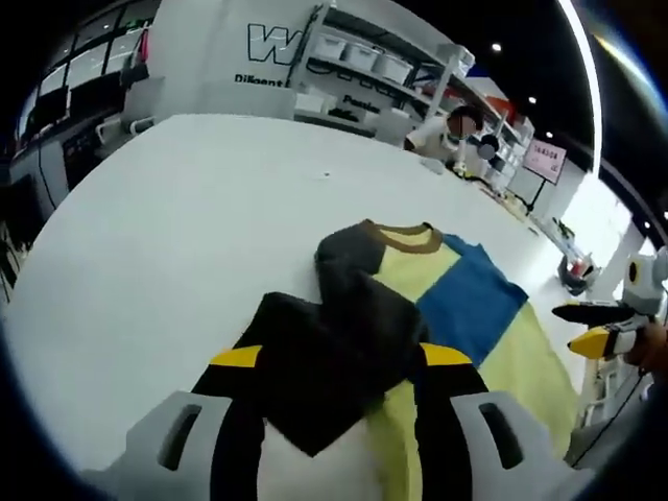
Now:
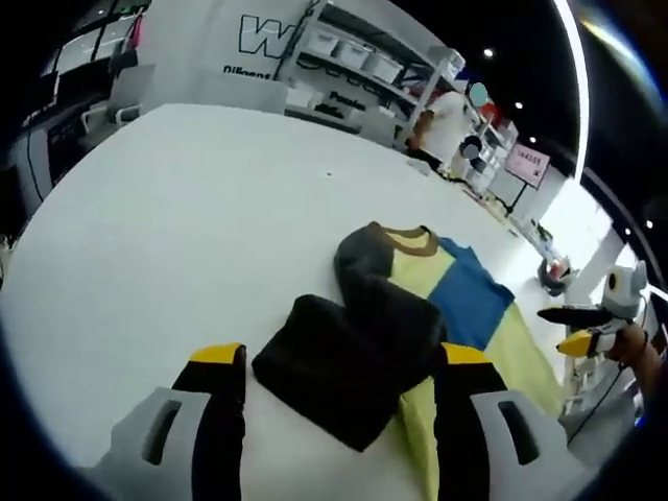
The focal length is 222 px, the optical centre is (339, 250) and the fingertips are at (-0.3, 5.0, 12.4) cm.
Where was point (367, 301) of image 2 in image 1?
[345, 298]
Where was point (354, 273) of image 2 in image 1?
[331, 270]
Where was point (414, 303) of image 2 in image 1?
[395, 301]
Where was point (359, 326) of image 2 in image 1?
[334, 325]
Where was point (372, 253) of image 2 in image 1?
[358, 249]
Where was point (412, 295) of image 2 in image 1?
[394, 293]
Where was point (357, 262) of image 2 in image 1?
[337, 259]
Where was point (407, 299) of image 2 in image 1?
[388, 296]
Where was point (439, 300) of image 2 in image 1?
[437, 299]
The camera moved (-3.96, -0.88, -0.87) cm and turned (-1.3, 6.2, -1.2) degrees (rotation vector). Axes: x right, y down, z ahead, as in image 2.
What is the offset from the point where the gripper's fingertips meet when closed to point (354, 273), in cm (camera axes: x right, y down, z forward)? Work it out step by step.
Same point in image 1: (331, 270)
Lens distortion: small
Without the rotation = (331, 270) rotated by (1.3, -6.2, 1.2) degrees = (306, 265)
Shift in x = 306 - 354 = -48 px
Pixels from centre = 306 - 339 = -33 px
Depth = (focal length * move right - pixels from centre * move ahead) / shift = (222 * (-3.96) - (-33) * (-0.87)) / (-48) = (-879.12 - 28.71) / (-48) = -907.83 / (-48) = 18.9 cm
Right of the camera = (x - centre x) * depth / focal length = (354 - 339) * 18.9 / 222 = 1.3 cm
Down from the camera = (y - centre y) * depth / focal length = (273 - 250) * 18.9 / 222 = 2.0 cm
From the fingertips = (right, down, depth) - fingertips = (1.3, 2.0, 18.9) - (-0.3, 5.0, 12.4) = (1.6, -3.0, 6.5) cm
Between the fingers? no
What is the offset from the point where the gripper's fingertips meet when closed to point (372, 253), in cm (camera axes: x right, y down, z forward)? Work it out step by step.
Same point in image 1: (358, 249)
Lens distortion: small
Without the rotation = (358, 249) rotated by (1.3, -6.2, 1.2) degrees = (334, 244)
Shift in x = 334 - 372 = -38 px
Pixels from centre = 334 - 339 = -5 px
Depth = (focal length * move right - pixels from centre * move ahead) / shift = (222 * (-3.96) - (-5) * (-0.87)) / (-38) = (-879.12 - 4.35) / (-38) = -883.47 / (-38) = 23.2 cm
Right of the camera = (x - centre x) * depth / focal length = (372 - 339) * 23.2 / 222 = 3.4 cm
Down from the camera = (y - centre y) * depth / focal length = (253 - 250) * 23.2 / 222 = 0.3 cm
From the fingertips = (right, down, depth) - fingertips = (3.4, 0.3, 23.2) - (-0.3, 5.0, 12.4) = (3.7, -4.7, 10.8) cm
Between the fingers? no
